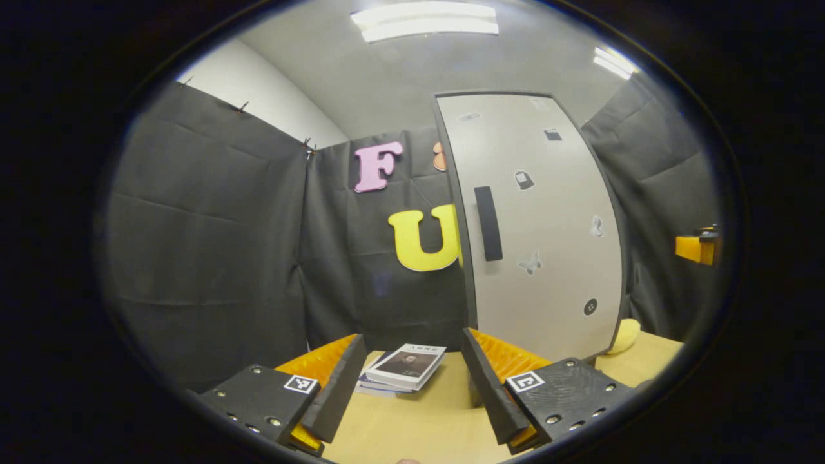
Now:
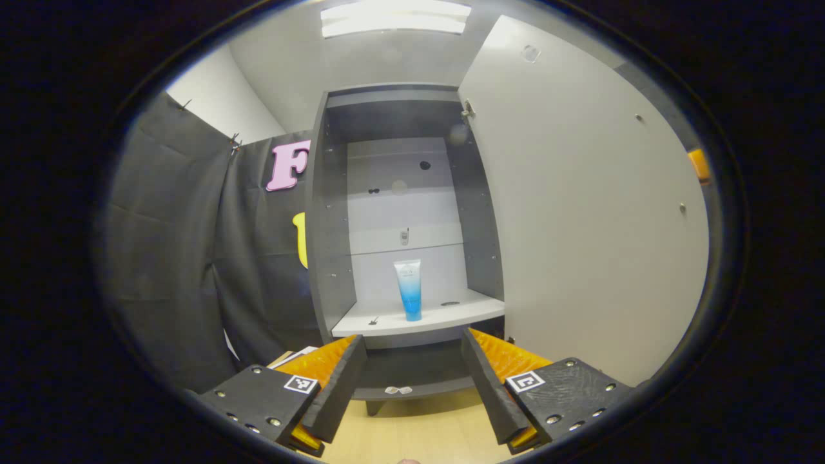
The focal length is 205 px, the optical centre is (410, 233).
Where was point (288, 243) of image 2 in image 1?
[384, 242]
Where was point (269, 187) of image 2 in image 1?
[358, 188]
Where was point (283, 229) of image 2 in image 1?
[377, 228]
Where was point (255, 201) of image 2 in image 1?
[344, 202]
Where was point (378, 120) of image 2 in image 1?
hidden
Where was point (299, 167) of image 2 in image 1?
[387, 169]
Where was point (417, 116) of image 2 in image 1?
hidden
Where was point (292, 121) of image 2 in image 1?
[355, 127]
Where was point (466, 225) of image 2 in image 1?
hidden
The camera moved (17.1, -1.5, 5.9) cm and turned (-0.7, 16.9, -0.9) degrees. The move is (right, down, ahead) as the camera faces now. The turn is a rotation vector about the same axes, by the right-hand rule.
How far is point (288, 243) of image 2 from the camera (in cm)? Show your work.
In image 1: (384, 242)
Lens distortion: too large to triangulate
Depth by eye ≈ 83.4 cm
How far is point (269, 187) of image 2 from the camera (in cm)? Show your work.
In image 1: (358, 188)
Lens distortion: too large to triangulate
Depth by eye ≈ 88.4 cm
